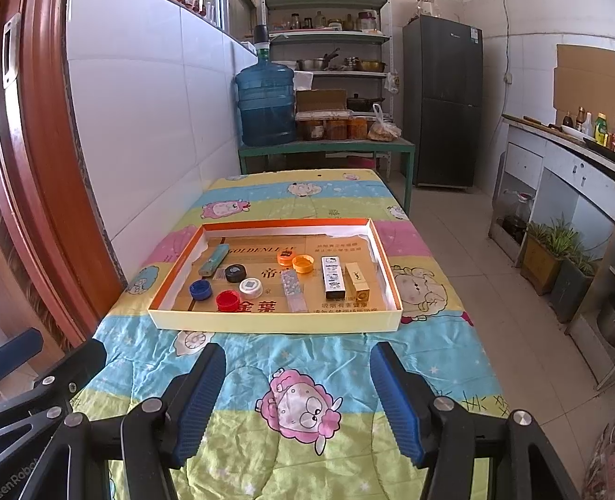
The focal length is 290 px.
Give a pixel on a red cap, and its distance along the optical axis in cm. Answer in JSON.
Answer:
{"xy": [227, 300], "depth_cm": 35.4}

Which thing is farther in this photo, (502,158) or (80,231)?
(502,158)

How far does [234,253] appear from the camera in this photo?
46.4cm

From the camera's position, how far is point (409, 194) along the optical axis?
4.425 ft

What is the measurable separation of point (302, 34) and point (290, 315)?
2.345m

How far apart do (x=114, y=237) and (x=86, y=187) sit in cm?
10.1

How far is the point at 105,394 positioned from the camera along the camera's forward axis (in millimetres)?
228

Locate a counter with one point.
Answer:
(583, 171)

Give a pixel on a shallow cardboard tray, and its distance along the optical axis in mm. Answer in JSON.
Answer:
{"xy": [275, 320], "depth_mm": 300}

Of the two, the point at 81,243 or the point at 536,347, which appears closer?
the point at 81,243

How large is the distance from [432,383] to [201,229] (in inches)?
16.93

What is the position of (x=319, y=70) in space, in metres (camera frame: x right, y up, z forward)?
(0.103, 1.440, 1.966)

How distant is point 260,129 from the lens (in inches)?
48.42

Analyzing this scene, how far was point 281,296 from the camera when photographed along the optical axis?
367 millimetres

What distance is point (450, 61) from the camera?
1.656m

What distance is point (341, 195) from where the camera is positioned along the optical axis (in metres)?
0.674

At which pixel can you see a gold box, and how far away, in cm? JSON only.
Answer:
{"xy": [359, 281], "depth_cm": 35.9}

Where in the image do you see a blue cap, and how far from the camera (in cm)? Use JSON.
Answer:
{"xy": [201, 291], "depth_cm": 36.7}

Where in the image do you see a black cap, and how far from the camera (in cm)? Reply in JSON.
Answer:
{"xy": [235, 272], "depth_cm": 39.2}

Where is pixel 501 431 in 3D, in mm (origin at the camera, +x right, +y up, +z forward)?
(61, -54, 59)

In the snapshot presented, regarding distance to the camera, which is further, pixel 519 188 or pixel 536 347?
pixel 519 188

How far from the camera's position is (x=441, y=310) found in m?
0.331

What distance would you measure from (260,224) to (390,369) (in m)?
0.425
